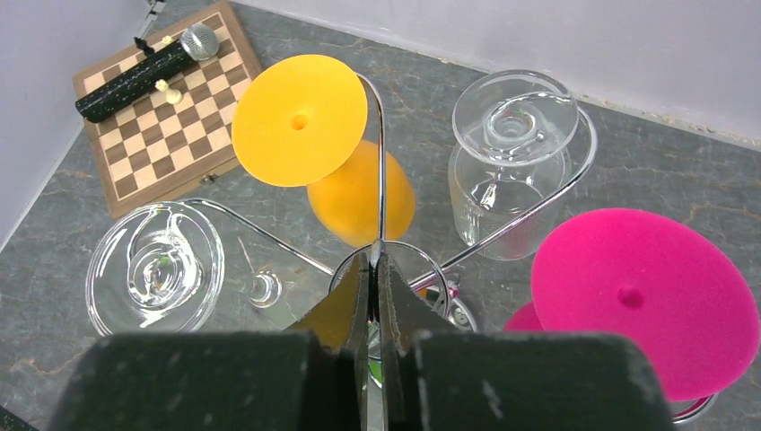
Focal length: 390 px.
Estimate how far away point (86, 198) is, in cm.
59.7
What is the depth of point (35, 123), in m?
0.630
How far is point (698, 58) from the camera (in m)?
0.447
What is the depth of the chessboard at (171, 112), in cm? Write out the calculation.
Physical size ≈ 28.8 cm
Edges: (92, 152), (260, 68)
Size in the image = sqrt((260 - 92)^2 + (152 - 68)^2) = 188 px
Depth = focal length * physical size / size in the image = 390 * 28.8 / 188 = 59.7 cm
